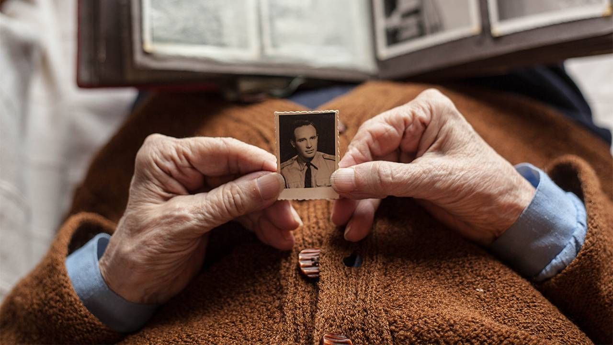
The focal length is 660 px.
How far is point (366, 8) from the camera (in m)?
0.694
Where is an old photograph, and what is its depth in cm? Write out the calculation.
Position in the image: (307, 153)
Opposite edges: (306, 111), (308, 198)
Apparent size = √((308 - 306)² + (198 - 111)²) = 87 px
Actual size ≈ 5.9 cm
Distance from the camera = focal length × actual size / apparent size = 660 × 5.9 / 87 = 44.8 cm
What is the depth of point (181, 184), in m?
0.509
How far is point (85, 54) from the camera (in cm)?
63.3
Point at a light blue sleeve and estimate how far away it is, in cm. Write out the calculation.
Position in the image: (544, 229)
Opposite edges: (530, 277), (557, 185)
Apparent size = √((557 - 530)² + (277 - 185)²) = 96 px
Actual size ≈ 7.7 cm
Distance from the camera = focal length × actual size / apparent size = 660 × 7.7 / 96 = 52.9 cm
